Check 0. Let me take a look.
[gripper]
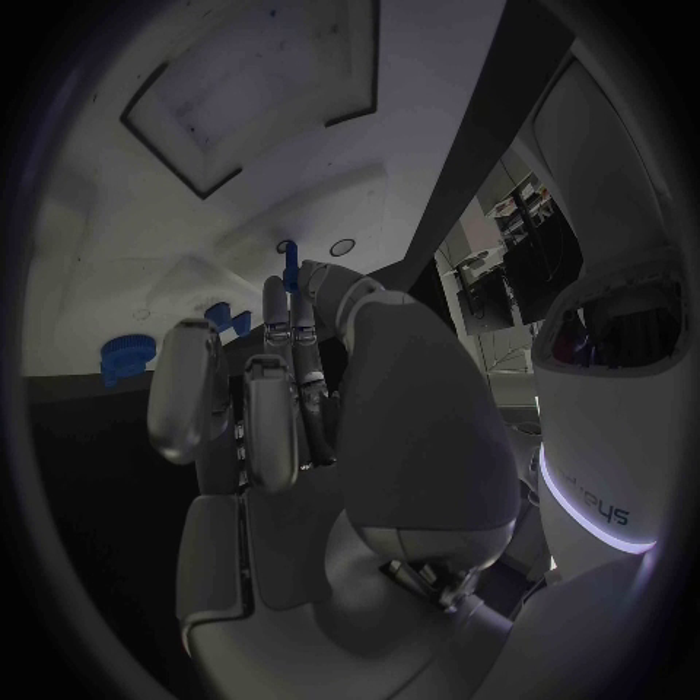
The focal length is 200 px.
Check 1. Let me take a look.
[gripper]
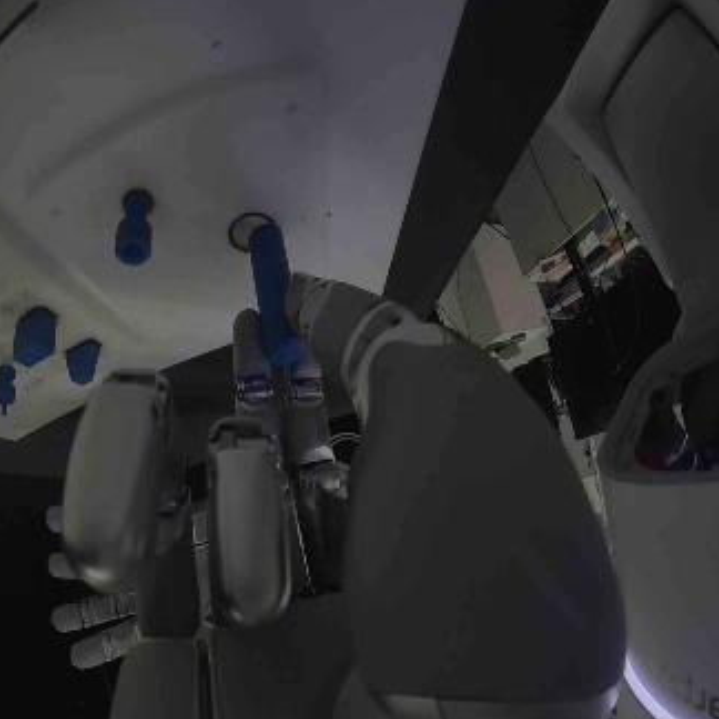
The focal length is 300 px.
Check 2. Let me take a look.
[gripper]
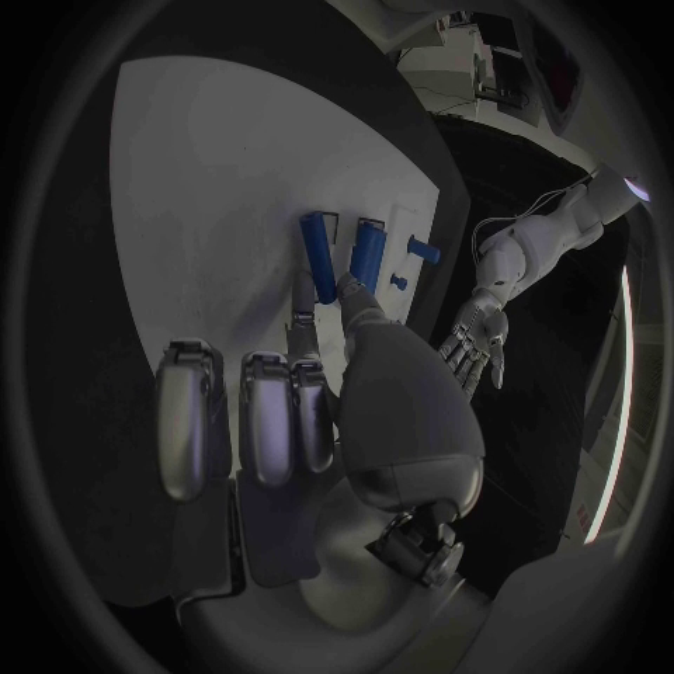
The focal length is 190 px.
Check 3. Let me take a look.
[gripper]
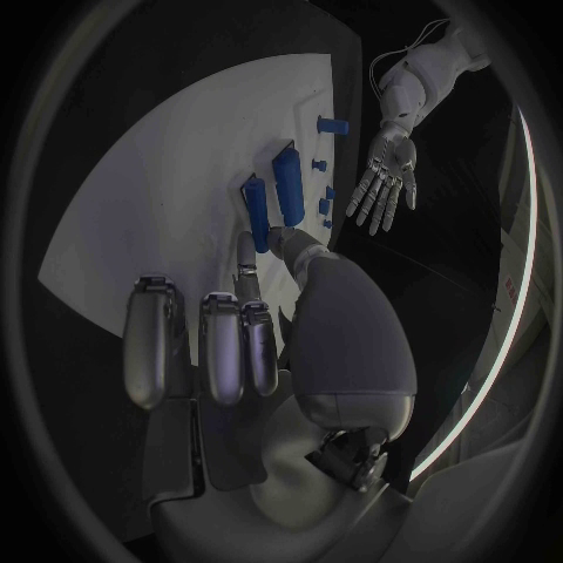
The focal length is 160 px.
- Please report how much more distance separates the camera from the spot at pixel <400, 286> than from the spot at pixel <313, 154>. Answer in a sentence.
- The gap is 374 millimeters.
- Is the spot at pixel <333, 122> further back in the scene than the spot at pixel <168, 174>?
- yes
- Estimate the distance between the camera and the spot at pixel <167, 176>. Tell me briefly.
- 71 millimeters.
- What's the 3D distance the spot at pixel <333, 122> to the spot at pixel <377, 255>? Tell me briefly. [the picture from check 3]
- Around 600 millimeters.
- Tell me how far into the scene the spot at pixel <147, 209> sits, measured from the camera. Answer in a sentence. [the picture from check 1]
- It's roughly 96 millimeters from the lens.
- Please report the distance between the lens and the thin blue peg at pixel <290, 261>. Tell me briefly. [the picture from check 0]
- Estimated at 121 millimeters.
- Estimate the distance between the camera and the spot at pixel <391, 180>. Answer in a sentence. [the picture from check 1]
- Its depth is about 140 millimeters.
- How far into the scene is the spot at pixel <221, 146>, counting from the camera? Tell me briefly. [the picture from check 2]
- 69 millimeters from the camera.
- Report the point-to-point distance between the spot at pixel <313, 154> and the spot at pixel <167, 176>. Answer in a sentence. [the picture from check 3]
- That's roughly 206 millimeters.
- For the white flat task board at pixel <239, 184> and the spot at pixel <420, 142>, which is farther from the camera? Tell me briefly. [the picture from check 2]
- The spot at pixel <420, 142>, by depth.
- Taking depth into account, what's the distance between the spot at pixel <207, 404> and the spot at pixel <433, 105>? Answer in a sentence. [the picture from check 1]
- It's about 310 millimeters.
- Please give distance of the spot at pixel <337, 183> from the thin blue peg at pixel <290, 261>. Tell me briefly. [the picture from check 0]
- Looks like 50 millimeters.
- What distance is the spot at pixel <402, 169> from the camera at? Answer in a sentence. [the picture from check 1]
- It's roughly 136 millimeters from the lens.
